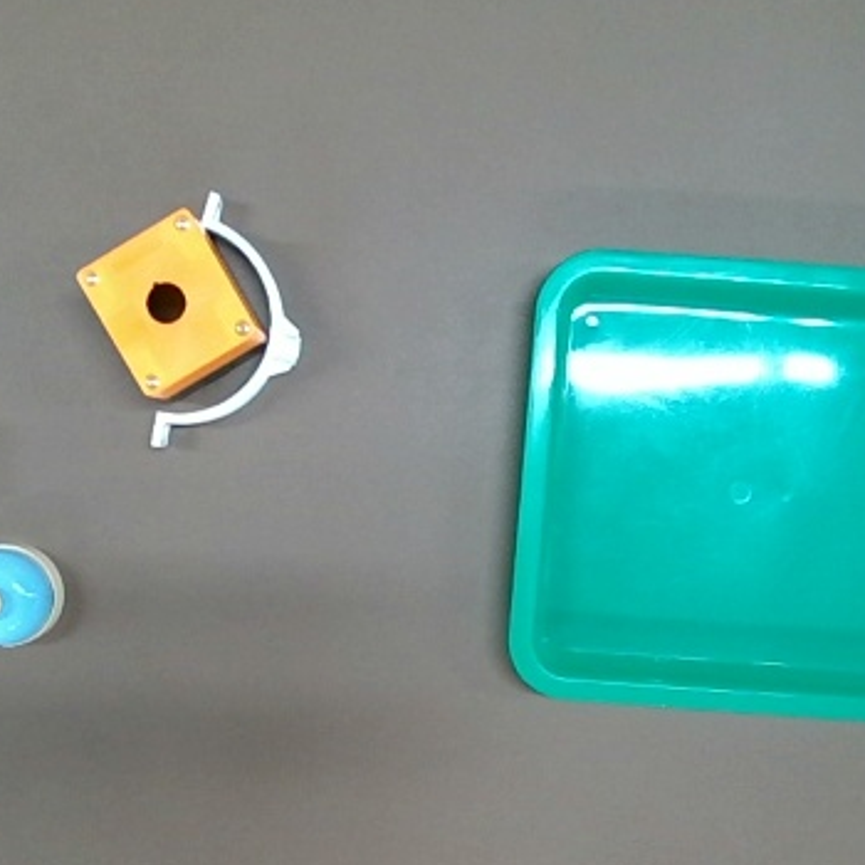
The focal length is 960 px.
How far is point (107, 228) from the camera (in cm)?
57.3
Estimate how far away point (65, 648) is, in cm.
60.6
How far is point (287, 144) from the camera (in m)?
0.566
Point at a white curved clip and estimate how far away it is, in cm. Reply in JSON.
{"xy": [285, 342], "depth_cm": 56.6}
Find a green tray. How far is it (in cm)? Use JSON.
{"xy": [806, 478], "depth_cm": 58.2}
